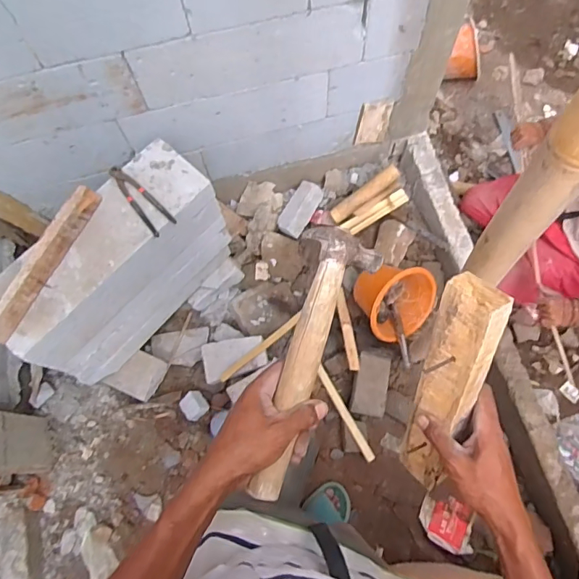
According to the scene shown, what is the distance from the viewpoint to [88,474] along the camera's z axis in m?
1.422

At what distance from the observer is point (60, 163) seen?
1.360 metres

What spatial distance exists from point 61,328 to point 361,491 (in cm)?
97.5

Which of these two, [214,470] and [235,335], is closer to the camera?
[214,470]

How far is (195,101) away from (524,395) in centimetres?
125.0

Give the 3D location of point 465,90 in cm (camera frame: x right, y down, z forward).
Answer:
(79.1, -89.5, 211.0)

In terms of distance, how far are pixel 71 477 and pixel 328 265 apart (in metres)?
1.291

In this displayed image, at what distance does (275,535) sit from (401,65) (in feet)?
4.098

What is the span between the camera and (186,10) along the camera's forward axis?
40.50 inches

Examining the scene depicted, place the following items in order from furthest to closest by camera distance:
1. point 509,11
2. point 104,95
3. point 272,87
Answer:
point 509,11, point 272,87, point 104,95

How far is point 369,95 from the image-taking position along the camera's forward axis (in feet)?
4.685

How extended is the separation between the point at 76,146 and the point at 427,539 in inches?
59.38

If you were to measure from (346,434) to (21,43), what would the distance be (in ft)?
4.333

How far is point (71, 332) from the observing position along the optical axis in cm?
113.0

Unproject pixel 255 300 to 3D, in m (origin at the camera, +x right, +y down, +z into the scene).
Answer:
(-0.116, 0.037, 1.602)

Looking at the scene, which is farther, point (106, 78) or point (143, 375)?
point (143, 375)

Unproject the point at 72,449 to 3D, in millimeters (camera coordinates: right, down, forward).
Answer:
(-659, 486, 1434)

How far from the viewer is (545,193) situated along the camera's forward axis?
489 millimetres

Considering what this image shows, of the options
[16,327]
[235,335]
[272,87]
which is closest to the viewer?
[16,327]

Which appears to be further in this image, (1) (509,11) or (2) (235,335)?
(1) (509,11)

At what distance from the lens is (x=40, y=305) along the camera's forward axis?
106.6cm

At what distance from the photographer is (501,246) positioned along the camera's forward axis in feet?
2.014

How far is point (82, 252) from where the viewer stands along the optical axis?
1.120m
